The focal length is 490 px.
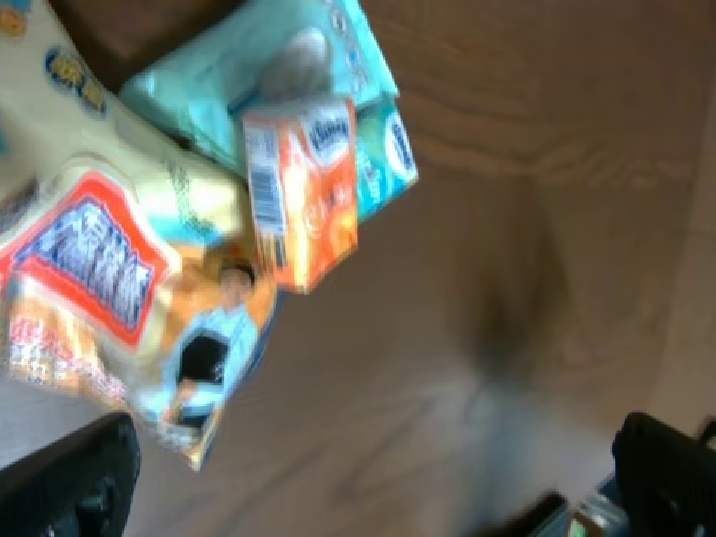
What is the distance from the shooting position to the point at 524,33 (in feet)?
1.250

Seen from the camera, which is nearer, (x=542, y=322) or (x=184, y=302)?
(x=184, y=302)

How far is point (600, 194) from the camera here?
1.747 ft

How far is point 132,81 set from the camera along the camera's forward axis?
194mm

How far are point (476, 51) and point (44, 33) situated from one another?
29.1cm

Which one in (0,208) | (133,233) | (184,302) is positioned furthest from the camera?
(184,302)

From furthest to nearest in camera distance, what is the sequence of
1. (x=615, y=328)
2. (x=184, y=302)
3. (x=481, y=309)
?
(x=615, y=328)
(x=481, y=309)
(x=184, y=302)

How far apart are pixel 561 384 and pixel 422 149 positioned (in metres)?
0.370

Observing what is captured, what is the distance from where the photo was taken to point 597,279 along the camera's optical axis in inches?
22.45

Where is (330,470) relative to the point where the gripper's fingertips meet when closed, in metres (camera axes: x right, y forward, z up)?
(-0.020, 0.234, -0.103)

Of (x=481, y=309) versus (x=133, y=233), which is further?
(x=481, y=309)

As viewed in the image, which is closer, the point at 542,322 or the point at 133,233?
the point at 133,233

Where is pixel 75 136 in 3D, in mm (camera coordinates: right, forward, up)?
(-79, 136, 37)

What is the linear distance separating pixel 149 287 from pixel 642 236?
25.62 inches

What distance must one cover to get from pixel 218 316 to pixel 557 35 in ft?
1.254

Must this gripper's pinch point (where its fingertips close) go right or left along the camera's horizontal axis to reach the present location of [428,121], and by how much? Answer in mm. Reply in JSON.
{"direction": "right", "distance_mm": 46}

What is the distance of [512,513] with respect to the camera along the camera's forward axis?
21.15 inches

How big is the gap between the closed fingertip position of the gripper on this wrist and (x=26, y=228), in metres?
0.114

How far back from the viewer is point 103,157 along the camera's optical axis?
0.472ft

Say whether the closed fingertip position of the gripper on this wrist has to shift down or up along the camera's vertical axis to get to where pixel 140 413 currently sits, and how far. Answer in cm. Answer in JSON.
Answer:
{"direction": "down", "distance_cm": 2.2}

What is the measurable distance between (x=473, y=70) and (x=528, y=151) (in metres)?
0.104

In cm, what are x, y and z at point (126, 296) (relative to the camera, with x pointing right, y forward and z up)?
(-8.6, 18.1, -1.0)

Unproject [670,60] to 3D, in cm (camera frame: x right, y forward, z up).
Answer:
(39.7, 59.9, 26.4)

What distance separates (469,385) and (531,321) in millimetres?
105

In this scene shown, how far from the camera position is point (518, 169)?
0.411 m

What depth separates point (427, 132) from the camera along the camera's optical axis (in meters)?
0.328

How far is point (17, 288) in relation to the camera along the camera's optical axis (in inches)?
5.81
